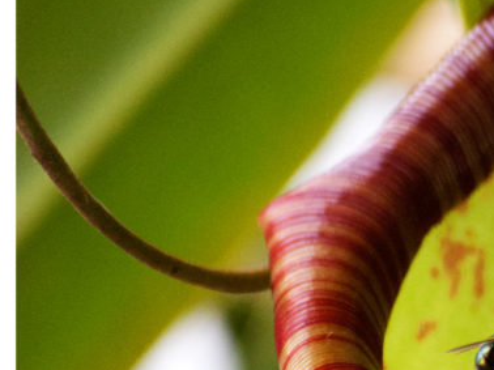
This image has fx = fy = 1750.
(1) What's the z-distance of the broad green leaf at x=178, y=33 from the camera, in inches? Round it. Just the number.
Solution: 11
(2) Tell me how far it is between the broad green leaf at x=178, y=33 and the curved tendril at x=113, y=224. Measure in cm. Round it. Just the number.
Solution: 10
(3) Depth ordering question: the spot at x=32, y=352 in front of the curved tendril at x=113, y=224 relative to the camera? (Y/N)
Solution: N
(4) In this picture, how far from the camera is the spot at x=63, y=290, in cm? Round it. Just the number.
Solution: 29
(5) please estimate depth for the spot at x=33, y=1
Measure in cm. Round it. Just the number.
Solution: 27
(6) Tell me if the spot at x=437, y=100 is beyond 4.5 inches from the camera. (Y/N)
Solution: Y
